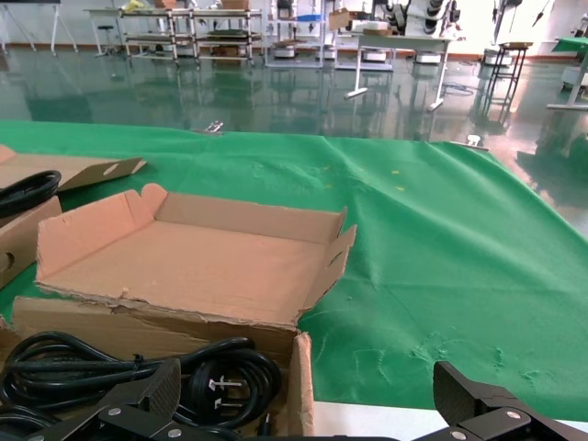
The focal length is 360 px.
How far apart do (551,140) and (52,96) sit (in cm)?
465.4

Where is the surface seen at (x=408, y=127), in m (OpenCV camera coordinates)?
(0.942, -0.796, 3.008)

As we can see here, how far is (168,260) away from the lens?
1.162ft

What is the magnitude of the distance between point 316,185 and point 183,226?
205 mm

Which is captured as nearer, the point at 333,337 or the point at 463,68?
the point at 333,337

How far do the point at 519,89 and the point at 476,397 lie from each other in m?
4.835

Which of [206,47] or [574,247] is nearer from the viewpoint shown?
[574,247]

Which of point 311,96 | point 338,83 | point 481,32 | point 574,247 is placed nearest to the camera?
point 574,247

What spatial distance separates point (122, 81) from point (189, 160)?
168.13 inches

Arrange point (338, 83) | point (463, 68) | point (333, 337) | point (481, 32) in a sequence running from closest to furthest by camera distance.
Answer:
point (333, 337) < point (338, 83) < point (481, 32) < point (463, 68)

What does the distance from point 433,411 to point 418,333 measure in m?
0.070

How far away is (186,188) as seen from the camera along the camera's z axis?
52.9 centimetres

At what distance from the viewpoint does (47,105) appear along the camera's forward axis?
3426mm

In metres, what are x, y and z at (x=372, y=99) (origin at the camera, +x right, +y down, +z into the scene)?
(0.772, -1.234, 3.615)

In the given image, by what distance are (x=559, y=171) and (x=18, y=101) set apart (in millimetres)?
4711

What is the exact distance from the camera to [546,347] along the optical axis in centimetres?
29.3

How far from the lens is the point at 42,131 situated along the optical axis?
28.74 inches

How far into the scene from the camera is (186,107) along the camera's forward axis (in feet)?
11.174

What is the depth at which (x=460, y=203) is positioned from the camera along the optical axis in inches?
19.50

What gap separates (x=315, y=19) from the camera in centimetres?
452.3

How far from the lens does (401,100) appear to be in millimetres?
3587

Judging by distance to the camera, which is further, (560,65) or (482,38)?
(560,65)

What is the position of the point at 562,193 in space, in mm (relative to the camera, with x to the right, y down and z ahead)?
(1583, -171, 2112)
